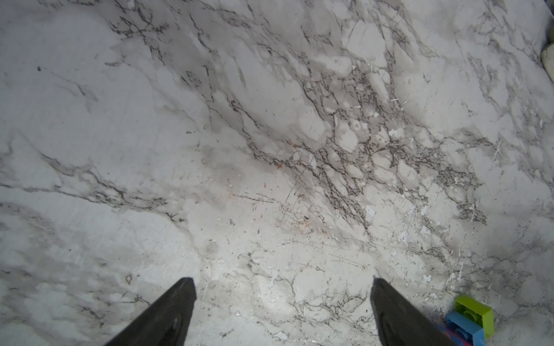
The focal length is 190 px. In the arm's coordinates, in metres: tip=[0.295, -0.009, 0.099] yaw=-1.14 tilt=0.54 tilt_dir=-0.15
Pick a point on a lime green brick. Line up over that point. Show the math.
Lime green brick: at (476, 311)
Spot straight below the gripper: (249, 232)
Gap right in the picture ≈ 0.278 m
Gap up in the picture ≈ -0.113 m
Picture right, in the arm's axes = (cos(yaw), sin(yaw)) = (cos(-1.14), sin(-1.14)) = (0.418, -0.909)
Picture up, in the arm's axes = (-sin(yaw), cos(yaw)) = (0.909, 0.418)
Move = gap right * picture right + gap up * picture up = 0.278 * (0.418, -0.909) + (-0.113) * (0.909, 0.418) = (0.013, -0.300) m
Goal = tip + move = (0.295, -0.009) + (0.013, -0.300) = (0.308, -0.309) m
Distance to move = sqrt(0.013^2 + (-0.300)^2) = 0.300 m
Lined up to begin with (within 0.02 m)? 0.300 >= 0.02, so no
